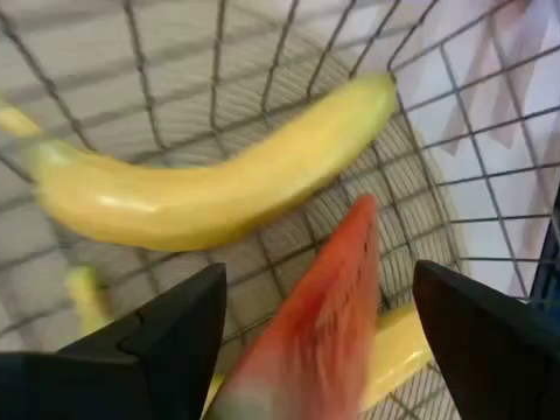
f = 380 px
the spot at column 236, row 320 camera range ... 0.200 metres
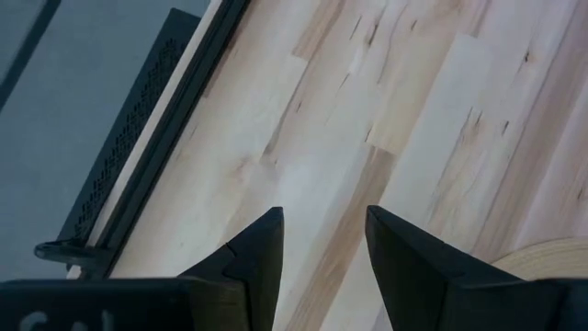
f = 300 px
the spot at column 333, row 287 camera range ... 0.298 metres
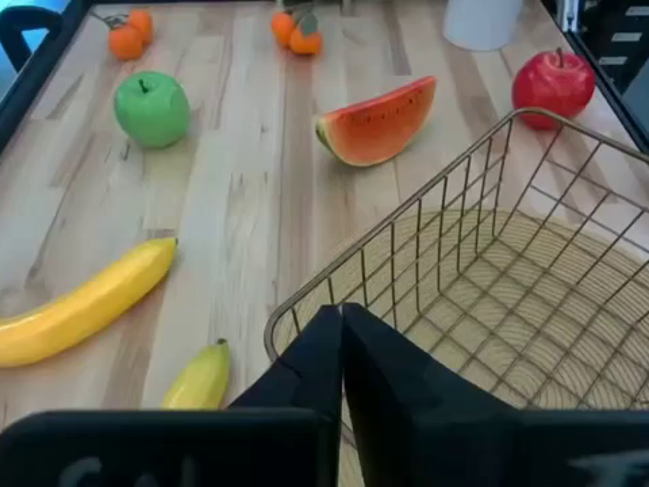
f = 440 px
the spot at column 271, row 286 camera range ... 0.390 metres
